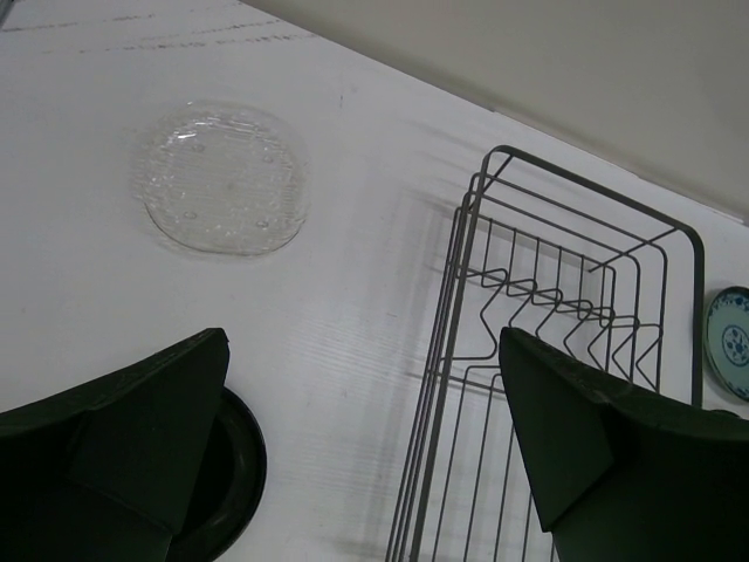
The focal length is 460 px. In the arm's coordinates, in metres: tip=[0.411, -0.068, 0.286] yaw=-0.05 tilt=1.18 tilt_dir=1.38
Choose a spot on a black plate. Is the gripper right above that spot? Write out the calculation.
Black plate: at (229, 485)
Spot straight below the gripper: (269, 385)
Gap right in the picture ≈ -0.027 m
Gap up in the picture ≈ -0.079 m
Picture right, in the arm's axes = (cos(yaw), sin(yaw)) = (cos(-0.05), sin(-0.05)) = (0.999, -0.050)
Picture up, in the arm's axes = (-sin(yaw), cos(yaw)) = (0.050, 0.999)
Move = gap right × picture right + gap up × picture up = -0.027 × (0.999, -0.050) + (-0.079) × (0.050, 0.999) = (-0.031, -0.078) m
New position = tip + move = (0.411, -0.068) + (-0.031, -0.078) = (0.380, -0.146) m
Length of the move = √((-0.031)² + (-0.078)²) = 0.084 m
Lined up (within 0.02 m)? 0.084 ≥ 0.02, so no
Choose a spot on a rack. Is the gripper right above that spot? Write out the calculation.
Rack: at (559, 258)
Spot straight below the gripper: (269, 385)
Gap right in the picture ≈ 0.318 m
Gap up in the picture ≈ 0.147 m
Picture right, in the arm's axes = (cos(yaw), sin(yaw)) = (cos(-0.05), sin(-0.05)) = (0.999, -0.050)
Picture up, in the arm's axes = (-sin(yaw), cos(yaw)) = (0.050, 0.999)
Move = gap right × picture right + gap up × picture up = 0.318 × (0.999, -0.050) + 0.147 × (0.050, 0.999) = (0.325, 0.131) m
New position = tip + move = (0.411, -0.068) + (0.325, 0.131) = (0.736, 0.063) m
Length of the move = √(0.325² + 0.131²) = 0.350 m
Lined up (within 0.02 m)? 0.350 ≥ 0.02, so no
